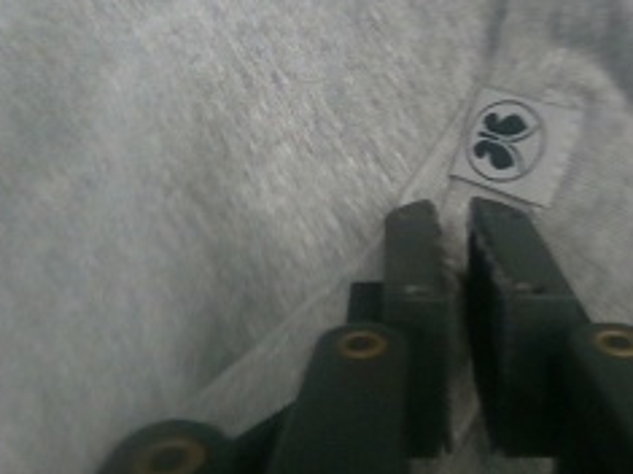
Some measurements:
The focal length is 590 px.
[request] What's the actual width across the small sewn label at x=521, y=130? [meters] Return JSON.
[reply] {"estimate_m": 0.021}
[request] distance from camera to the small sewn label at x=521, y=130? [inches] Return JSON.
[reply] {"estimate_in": 4.8}
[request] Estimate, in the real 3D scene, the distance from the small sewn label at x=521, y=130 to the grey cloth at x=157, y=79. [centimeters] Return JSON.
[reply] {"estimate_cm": 8.5}
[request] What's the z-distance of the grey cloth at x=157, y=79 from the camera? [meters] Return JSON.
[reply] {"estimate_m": 0.137}
